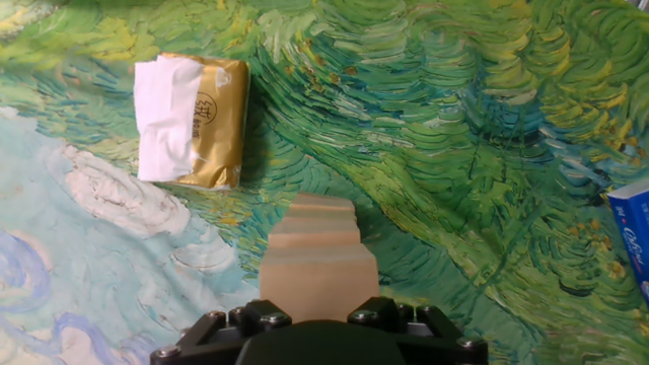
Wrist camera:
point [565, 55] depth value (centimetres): 53
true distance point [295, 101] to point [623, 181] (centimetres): 39
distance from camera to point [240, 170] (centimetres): 53
